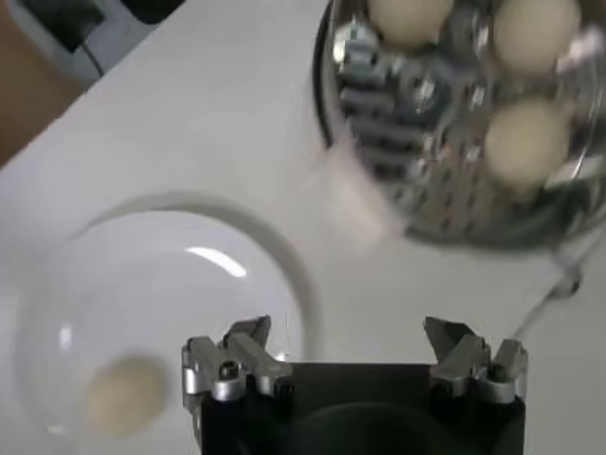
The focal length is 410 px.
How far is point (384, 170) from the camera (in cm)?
36.4
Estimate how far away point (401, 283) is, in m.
0.529
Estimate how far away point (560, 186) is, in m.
0.368
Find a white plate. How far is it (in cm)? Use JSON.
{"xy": [161, 275], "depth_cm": 47.0}
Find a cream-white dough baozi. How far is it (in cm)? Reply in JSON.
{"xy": [536, 24], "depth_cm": 34.2}
